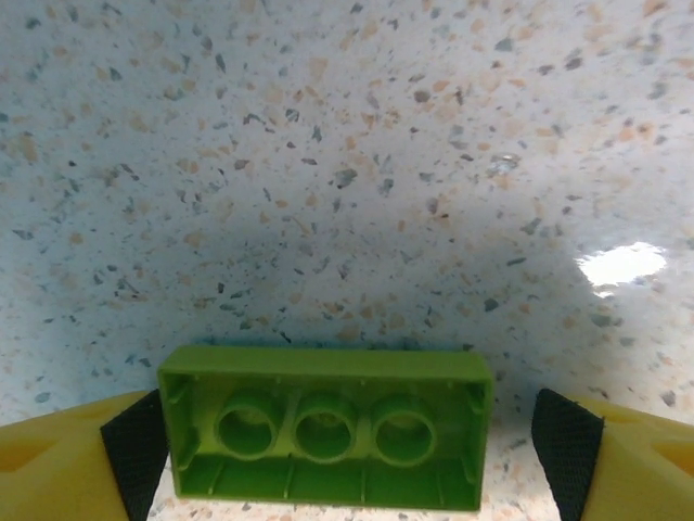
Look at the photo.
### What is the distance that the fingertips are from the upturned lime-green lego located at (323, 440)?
0.9 cm

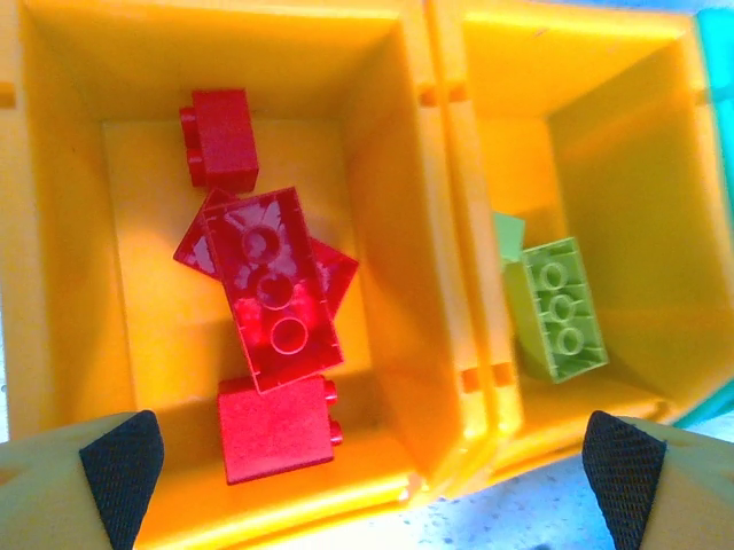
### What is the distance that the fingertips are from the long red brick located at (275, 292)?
7.2 cm

